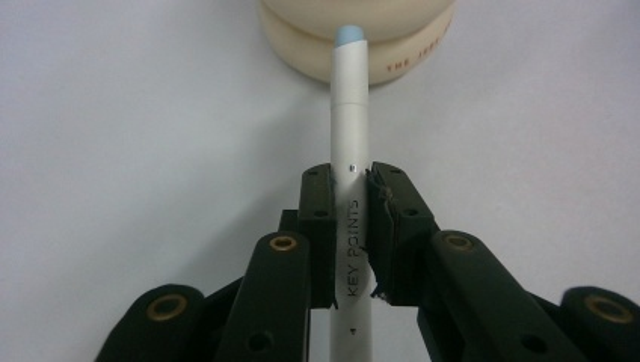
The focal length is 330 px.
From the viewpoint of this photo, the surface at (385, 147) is 16.6 centimetres away.
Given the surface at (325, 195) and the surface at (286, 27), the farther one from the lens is the surface at (286, 27).
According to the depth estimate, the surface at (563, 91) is 17.3 centimetres from the camera.
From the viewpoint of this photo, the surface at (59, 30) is 19.5 centimetres away.
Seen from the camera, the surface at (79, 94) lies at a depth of 18.1 centimetres.
